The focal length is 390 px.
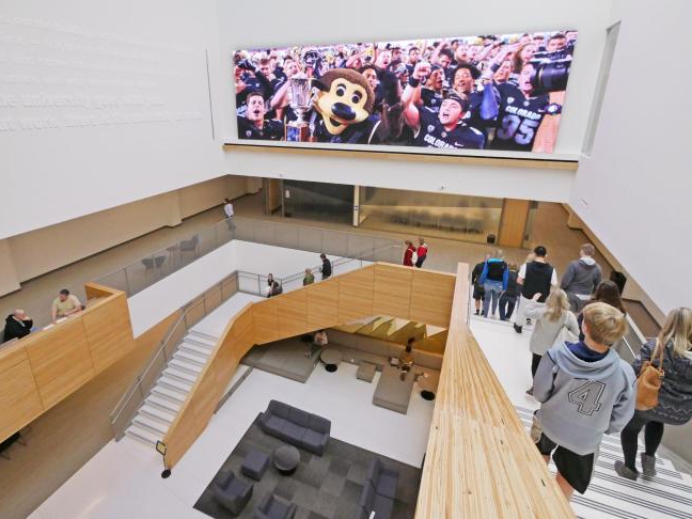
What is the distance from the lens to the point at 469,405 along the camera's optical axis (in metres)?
2.63

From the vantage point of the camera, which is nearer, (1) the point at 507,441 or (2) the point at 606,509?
(1) the point at 507,441

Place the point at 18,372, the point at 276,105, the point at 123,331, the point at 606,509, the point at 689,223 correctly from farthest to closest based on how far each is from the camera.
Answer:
the point at 276,105
the point at 123,331
the point at 18,372
the point at 689,223
the point at 606,509

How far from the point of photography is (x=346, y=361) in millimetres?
14078

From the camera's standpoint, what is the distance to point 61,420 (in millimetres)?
9859

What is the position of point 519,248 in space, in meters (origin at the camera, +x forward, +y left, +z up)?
(15.41, -6.94, 0.45)

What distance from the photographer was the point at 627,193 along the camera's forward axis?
7246mm

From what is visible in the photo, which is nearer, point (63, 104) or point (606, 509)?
point (606, 509)

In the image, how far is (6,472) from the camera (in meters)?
8.52

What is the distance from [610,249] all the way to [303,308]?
8390 mm

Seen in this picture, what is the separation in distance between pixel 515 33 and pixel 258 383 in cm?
1322

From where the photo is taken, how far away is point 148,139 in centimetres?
1222

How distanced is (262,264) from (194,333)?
374 cm

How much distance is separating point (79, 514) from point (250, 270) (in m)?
8.78

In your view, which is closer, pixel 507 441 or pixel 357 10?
pixel 507 441

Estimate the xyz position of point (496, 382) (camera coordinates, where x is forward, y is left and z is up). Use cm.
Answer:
(288, -112, -92)

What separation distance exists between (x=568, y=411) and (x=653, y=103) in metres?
6.42

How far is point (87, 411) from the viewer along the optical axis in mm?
10156

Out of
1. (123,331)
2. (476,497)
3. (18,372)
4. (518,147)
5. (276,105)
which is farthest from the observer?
(276,105)

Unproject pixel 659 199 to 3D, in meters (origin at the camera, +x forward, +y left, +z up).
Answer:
(5.97, -4.86, 0.93)

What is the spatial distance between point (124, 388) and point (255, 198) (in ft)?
44.0

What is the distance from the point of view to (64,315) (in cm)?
801

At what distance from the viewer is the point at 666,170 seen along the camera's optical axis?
5773 mm
